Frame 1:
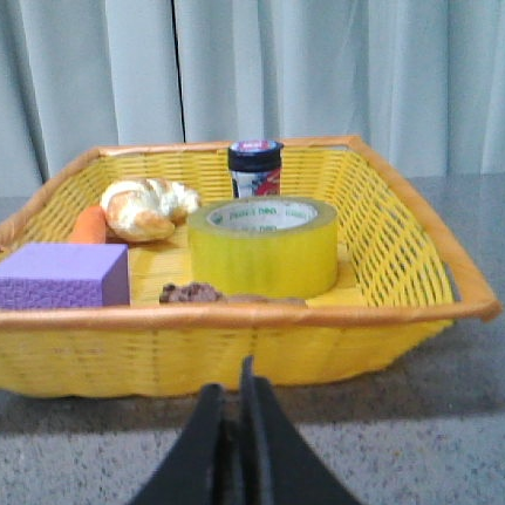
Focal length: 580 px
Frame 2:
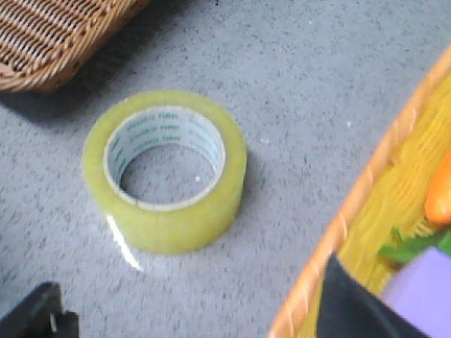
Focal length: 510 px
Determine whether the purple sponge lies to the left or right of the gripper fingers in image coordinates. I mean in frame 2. right
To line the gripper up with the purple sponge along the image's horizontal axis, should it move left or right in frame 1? left
